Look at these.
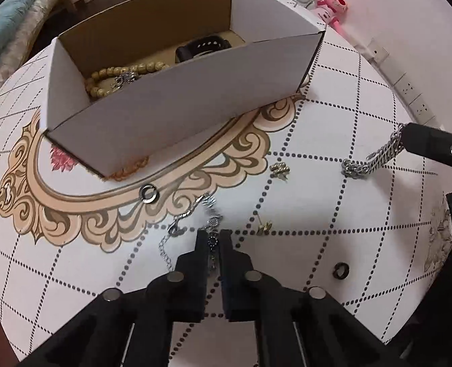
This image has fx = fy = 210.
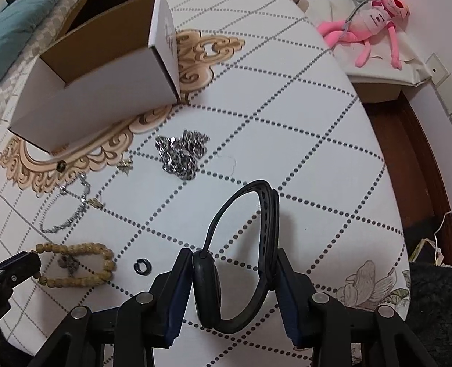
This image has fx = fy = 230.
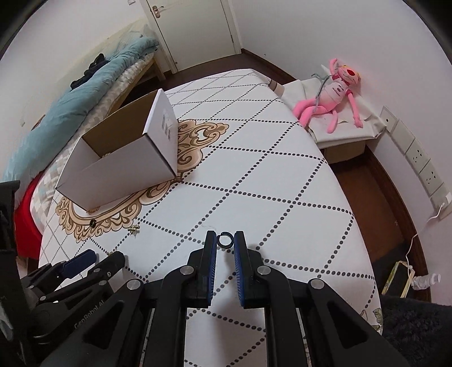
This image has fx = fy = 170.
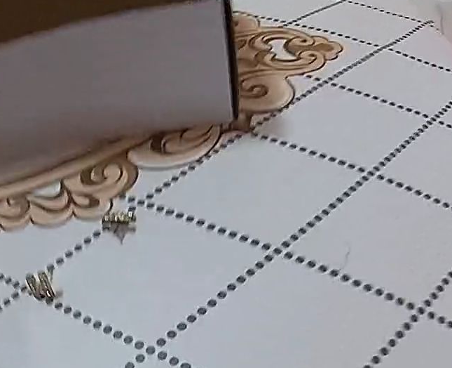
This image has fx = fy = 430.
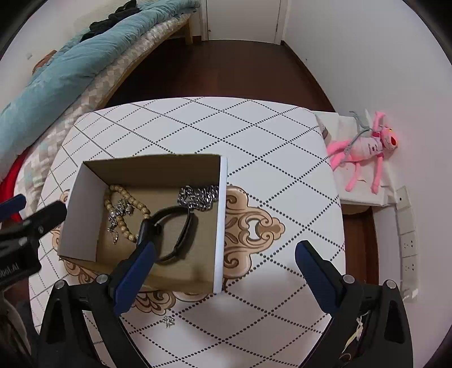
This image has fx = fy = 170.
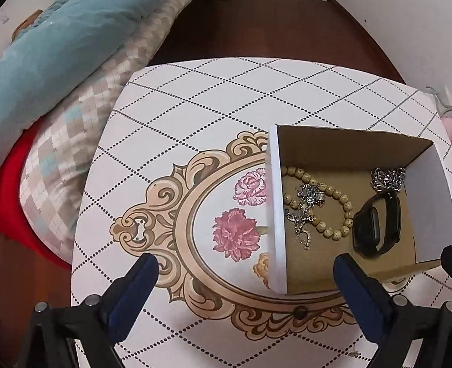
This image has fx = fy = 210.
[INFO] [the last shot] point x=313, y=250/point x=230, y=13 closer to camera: Point x=313, y=250.
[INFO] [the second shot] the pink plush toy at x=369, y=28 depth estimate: 465 millimeters.
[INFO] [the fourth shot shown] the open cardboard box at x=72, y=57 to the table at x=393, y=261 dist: 157 millimeters.
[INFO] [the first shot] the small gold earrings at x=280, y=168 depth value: 143 millimeters.
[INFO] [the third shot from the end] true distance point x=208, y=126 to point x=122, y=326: 110 millimeters.
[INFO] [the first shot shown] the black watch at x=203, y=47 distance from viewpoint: 165 millimeters.
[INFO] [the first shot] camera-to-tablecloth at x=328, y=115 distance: 165 millimeters.
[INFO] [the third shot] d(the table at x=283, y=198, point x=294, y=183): 21 millimeters.
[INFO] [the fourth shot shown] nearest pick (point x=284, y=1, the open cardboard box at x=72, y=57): The open cardboard box at x=72, y=57.
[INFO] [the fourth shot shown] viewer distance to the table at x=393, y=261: 168 millimeters.
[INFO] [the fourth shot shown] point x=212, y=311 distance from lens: 156 millimeters.
